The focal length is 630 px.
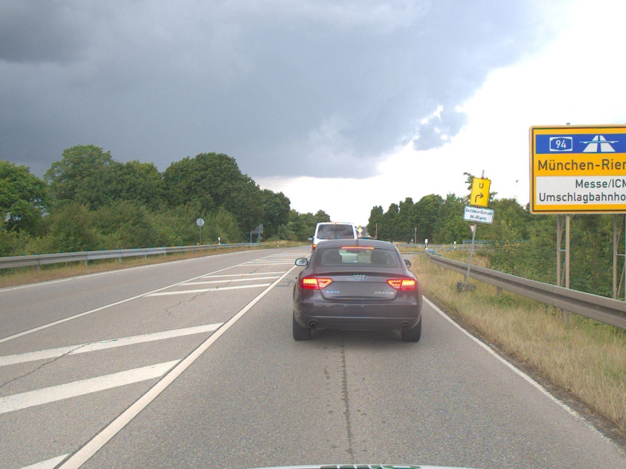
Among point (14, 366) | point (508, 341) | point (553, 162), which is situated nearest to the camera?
point (14, 366)

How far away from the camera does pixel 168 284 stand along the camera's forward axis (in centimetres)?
1863

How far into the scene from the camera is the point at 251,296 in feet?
49.9

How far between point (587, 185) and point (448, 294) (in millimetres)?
4057

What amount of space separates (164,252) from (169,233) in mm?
6607

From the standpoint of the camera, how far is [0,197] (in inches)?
2511

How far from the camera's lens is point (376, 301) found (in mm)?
7939

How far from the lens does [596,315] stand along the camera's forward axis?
776cm

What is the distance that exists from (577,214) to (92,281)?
14635mm

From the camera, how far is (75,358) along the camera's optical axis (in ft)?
25.0

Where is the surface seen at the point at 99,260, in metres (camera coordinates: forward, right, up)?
(30.20, -10.07, -1.16)

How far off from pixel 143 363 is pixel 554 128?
7.90m

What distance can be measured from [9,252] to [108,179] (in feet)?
175

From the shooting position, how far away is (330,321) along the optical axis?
801 centimetres

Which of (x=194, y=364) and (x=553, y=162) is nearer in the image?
(x=194, y=364)

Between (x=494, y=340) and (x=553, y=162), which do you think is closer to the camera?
(x=494, y=340)

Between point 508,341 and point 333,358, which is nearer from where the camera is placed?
point 333,358

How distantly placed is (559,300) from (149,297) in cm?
947

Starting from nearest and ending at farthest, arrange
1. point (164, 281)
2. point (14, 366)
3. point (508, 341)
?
point (14, 366)
point (508, 341)
point (164, 281)

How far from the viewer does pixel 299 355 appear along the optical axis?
7.90 m

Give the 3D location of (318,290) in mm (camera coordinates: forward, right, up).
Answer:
(8126, 68, -692)

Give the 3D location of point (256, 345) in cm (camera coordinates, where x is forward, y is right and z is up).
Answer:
(855, -76, -142)

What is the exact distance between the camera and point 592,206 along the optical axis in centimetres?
1096
